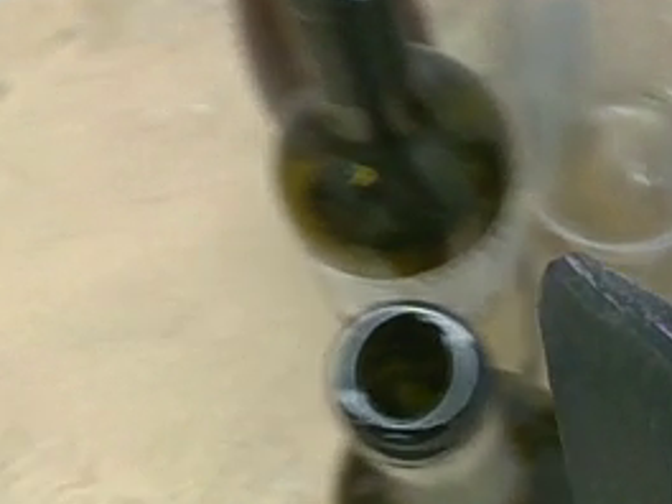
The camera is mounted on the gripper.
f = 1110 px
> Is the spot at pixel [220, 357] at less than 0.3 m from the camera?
no
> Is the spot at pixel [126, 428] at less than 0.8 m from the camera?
yes
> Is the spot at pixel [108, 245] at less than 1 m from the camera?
yes
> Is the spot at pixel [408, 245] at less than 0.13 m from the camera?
no
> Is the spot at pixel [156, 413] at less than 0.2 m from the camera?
no
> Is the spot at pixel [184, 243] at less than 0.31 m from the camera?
no
